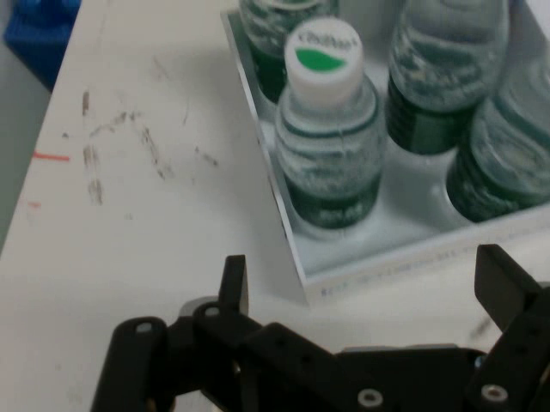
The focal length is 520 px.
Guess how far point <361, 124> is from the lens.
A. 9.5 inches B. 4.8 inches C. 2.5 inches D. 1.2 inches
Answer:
A. 9.5 inches
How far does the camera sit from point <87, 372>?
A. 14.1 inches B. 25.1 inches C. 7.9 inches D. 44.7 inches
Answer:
A. 14.1 inches
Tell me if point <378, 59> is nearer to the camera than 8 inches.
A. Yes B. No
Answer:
B. No
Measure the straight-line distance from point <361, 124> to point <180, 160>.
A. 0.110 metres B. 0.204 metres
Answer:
B. 0.204 metres
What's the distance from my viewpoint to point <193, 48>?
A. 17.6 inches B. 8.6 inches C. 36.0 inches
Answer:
A. 17.6 inches
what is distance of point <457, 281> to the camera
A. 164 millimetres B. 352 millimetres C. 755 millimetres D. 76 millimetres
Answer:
B. 352 millimetres
